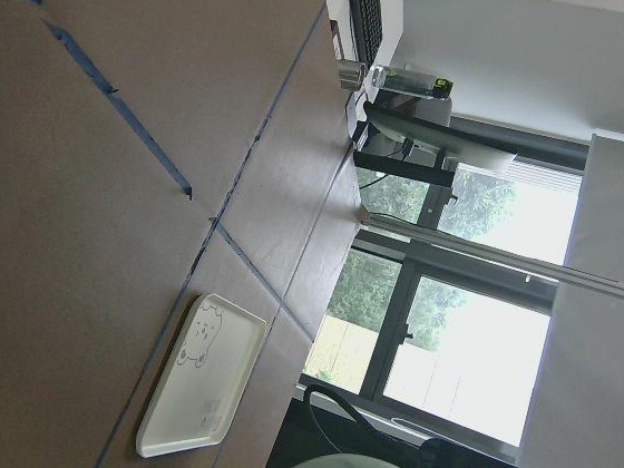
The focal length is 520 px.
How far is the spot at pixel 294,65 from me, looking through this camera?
76.9 cm
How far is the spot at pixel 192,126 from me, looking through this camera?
56.2 cm
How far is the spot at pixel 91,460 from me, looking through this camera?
56.3 cm
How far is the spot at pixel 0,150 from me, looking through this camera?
35.1 cm
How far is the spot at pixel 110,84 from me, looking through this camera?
43.0 cm
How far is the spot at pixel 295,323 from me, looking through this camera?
118.4 cm
